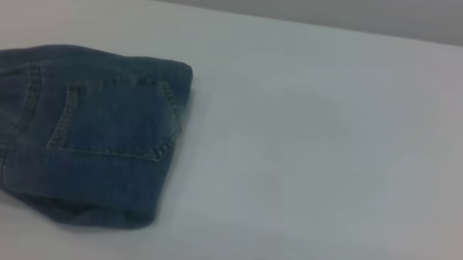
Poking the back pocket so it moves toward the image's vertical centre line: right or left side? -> left
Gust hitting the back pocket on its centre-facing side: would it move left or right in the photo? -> left
